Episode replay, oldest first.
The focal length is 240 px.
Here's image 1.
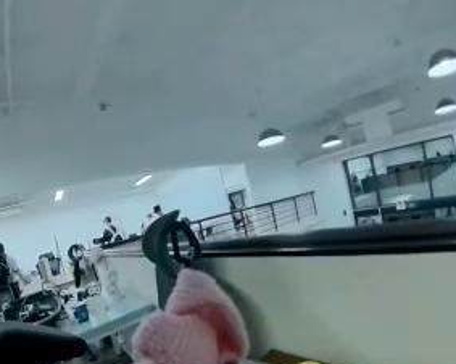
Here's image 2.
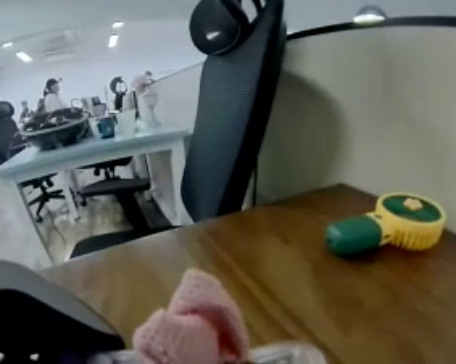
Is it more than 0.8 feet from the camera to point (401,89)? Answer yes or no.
Yes.
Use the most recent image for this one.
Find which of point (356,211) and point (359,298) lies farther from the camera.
Point (356,211).
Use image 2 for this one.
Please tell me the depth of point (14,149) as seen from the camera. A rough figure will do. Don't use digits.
Six feet.
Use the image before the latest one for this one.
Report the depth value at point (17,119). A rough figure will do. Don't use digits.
Ten feet.
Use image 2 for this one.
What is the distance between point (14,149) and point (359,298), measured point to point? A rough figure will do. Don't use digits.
Eight feet.
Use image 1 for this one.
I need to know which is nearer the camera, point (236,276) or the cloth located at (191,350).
The cloth located at (191,350).
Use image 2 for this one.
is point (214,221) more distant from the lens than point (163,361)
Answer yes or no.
Yes.
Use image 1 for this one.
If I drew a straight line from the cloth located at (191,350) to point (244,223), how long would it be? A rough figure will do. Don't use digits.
Nineteen feet.
